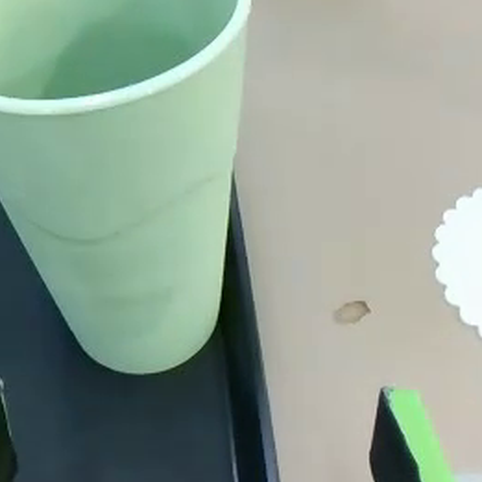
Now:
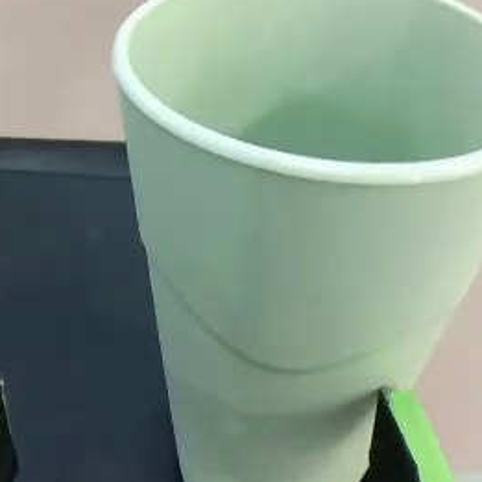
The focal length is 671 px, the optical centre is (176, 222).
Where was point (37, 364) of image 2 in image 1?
out of view
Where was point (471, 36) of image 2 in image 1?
out of view
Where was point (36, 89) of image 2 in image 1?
out of view
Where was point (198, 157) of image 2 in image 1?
out of view
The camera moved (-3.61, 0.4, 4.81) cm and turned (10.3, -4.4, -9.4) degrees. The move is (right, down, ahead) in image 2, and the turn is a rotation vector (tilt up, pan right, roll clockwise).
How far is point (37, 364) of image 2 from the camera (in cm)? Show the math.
Same point in image 1: out of view, so can't triangulate
Depth by eye ≈ 26.2 cm
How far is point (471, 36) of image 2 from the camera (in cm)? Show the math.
Same point in image 1: out of view, so can't triangulate
Depth by eye ≈ 14.0 cm
